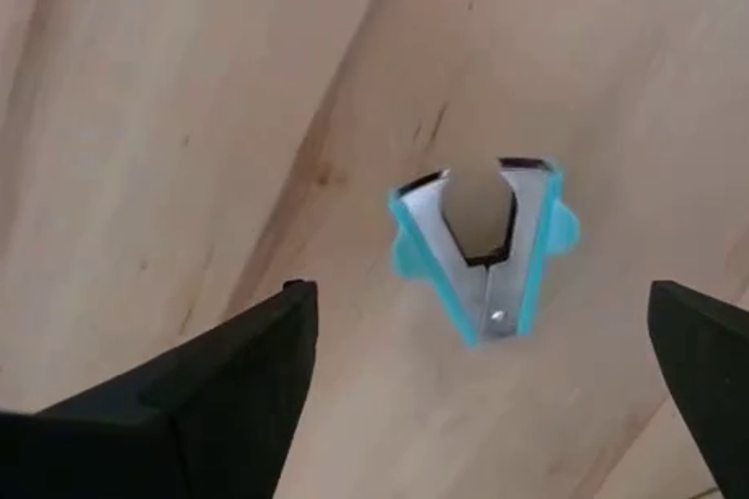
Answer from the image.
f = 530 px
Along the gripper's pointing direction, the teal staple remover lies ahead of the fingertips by 0.036 meters.
